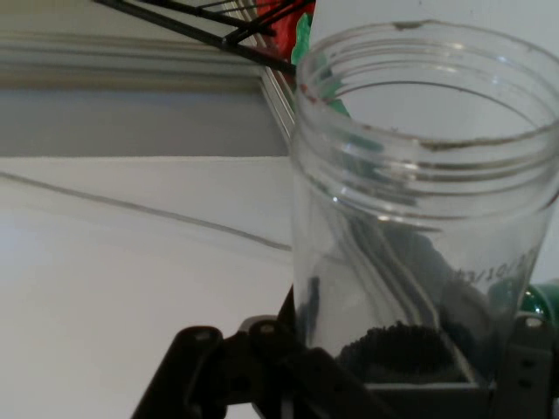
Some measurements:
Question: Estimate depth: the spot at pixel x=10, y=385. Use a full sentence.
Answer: Looking through the camera, the spot at pixel x=10, y=385 is about 21.3 inches away.

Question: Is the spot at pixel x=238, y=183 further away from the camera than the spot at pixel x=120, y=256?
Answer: Yes

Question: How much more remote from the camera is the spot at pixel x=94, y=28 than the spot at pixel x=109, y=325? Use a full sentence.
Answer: From the camera, the spot at pixel x=94, y=28 is more distant than the spot at pixel x=109, y=325 by 21.6 inches.

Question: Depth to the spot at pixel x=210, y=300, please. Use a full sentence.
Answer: The depth of the spot at pixel x=210, y=300 is 25.7 inches.

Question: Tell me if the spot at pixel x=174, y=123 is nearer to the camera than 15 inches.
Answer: No

